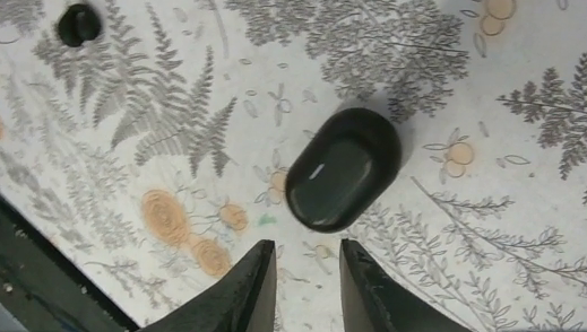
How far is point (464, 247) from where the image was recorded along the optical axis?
21.8cm

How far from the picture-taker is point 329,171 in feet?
0.692

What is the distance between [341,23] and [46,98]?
0.221 meters

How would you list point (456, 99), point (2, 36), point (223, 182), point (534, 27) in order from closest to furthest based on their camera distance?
point (534, 27)
point (456, 99)
point (223, 182)
point (2, 36)

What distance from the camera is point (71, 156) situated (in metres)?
0.343

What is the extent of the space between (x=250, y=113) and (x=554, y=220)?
0.150m

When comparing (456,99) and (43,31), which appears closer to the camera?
(456,99)

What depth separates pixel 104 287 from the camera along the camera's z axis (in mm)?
381

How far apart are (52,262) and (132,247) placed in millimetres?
109

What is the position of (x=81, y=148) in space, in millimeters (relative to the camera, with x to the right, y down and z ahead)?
(-142, -11, 334)

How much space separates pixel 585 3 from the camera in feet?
0.544

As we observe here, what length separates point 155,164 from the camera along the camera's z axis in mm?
302

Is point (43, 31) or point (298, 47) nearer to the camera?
point (298, 47)

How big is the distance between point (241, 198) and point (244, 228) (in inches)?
0.76

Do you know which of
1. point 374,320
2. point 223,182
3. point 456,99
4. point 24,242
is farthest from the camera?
point 24,242

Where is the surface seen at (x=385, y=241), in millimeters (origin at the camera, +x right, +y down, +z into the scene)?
(45, 37, 239)

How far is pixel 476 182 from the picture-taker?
0.675 ft

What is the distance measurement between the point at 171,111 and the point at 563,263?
0.696ft

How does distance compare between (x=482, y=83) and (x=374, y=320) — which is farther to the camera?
(x=482, y=83)

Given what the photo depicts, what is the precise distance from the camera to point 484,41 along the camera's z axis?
18.6cm

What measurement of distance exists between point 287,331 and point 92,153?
0.174 m

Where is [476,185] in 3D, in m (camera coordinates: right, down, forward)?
(0.078, 0.009, 0.206)

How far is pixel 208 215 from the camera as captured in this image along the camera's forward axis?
0.295 m
